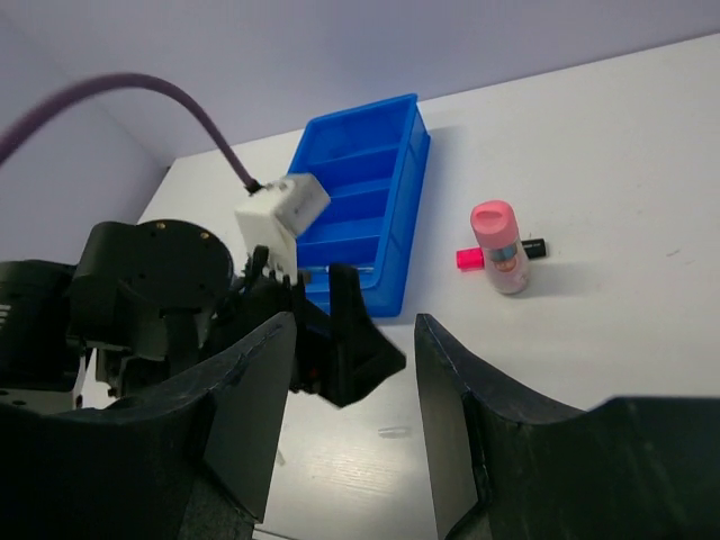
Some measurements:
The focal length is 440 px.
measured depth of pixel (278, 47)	768 mm
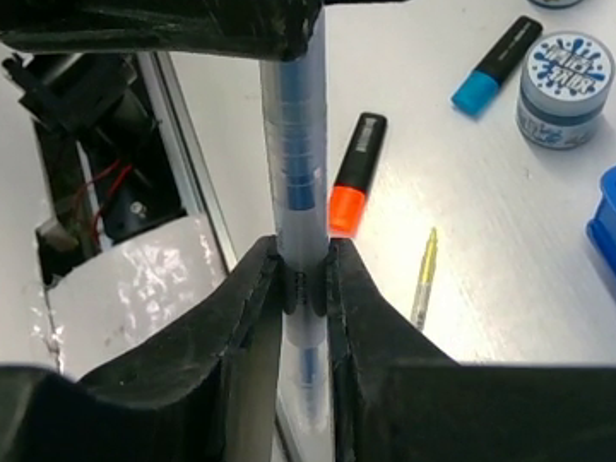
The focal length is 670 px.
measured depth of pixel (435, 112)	553 mm
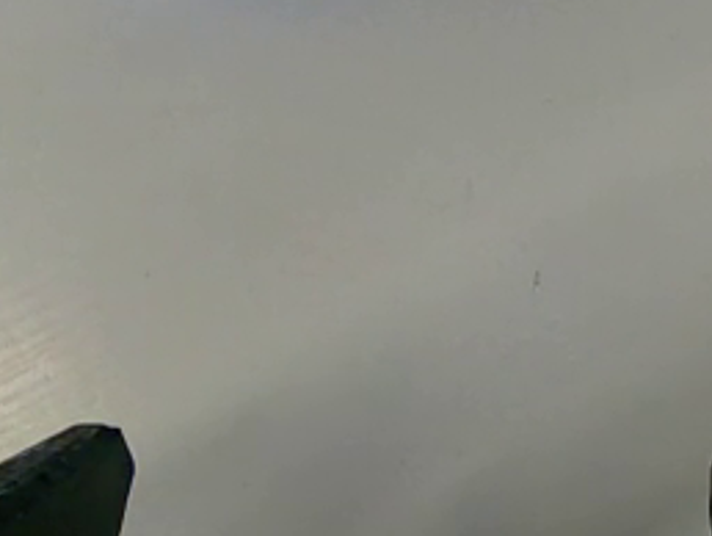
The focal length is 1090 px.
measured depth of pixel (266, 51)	326 mm
